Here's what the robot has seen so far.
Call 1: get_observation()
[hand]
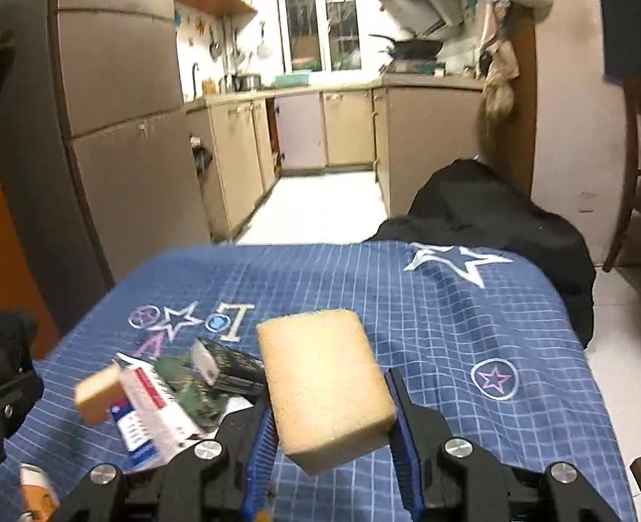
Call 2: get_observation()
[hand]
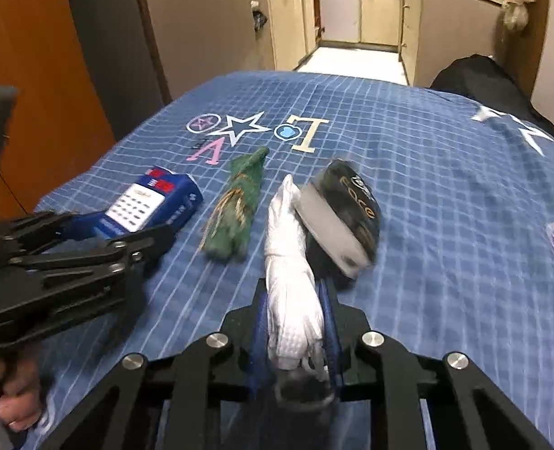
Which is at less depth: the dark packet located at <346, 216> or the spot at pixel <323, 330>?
The spot at pixel <323, 330>.
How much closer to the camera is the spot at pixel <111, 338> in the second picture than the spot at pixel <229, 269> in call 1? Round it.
33 cm.
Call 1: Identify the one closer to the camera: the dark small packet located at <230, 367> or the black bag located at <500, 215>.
The dark small packet.
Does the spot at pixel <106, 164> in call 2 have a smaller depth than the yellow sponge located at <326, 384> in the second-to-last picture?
No.
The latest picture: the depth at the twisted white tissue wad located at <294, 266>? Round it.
11 cm.
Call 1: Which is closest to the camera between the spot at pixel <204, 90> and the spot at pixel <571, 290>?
The spot at pixel <571, 290>.
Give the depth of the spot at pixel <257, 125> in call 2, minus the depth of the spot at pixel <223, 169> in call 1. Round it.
-143 cm.
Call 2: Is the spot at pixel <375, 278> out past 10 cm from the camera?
Yes.
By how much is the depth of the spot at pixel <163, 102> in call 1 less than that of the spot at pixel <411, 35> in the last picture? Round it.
29 cm.
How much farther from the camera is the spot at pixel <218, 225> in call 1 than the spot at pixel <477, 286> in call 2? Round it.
162 cm.
